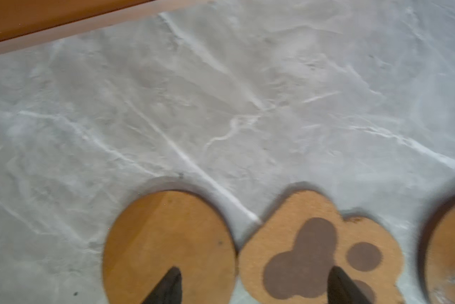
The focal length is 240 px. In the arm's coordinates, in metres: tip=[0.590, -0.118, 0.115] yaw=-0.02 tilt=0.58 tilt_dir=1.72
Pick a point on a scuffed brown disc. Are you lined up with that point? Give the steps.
Scuffed brown disc: pixel (170, 231)
Spot straight below the gripper: (266, 228)
Gap right in the image ~ -0.076 m
Gap up in the image ~ -0.003 m
Image right, in the arm's axes = (cos(yaw), sin(yaw)) = (cos(-0.02), sin(-0.02)) = (1.000, -0.020)
Image up, in the arm's axes = (-sin(yaw), cos(yaw)) = (0.020, 1.000)
Move = gap right * image right + gap up * image up = -0.076 * (1.000, -0.020) + (-0.003) * (0.020, 1.000) = (-0.076, -0.001) m
New position = tip + move = (0.590, -0.118) + (-0.076, -0.001) = (0.514, -0.119) m
Distance to move = sqrt((-0.076)**2 + (-0.001)**2) = 0.076 m
Lined up (within 0.02 m)? 0.076 >= 0.02, so no
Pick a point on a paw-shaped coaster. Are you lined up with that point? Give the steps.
Paw-shaped coaster: pixel (305, 240)
Spot straight below the gripper: (266, 228)
Gap right in the image ~ 0.029 m
Gap up in the image ~ -0.008 m
Image right, in the arm's axes = (cos(yaw), sin(yaw)) = (cos(-0.02), sin(-0.02)) = (1.000, -0.020)
Image up, in the arm's axes = (-sin(yaw), cos(yaw)) = (0.020, 1.000)
Move = gap right * image right + gap up * image up = 0.029 * (1.000, -0.020) + (-0.008) * (0.020, 1.000) = (0.029, -0.009) m
New position = tip + move = (0.590, -0.118) + (0.029, -0.009) = (0.619, -0.127) m
Distance to move = sqrt(0.029**2 + (-0.009)**2) = 0.030 m
Lined up (within 0.02 m)? 0.030 >= 0.02, so no
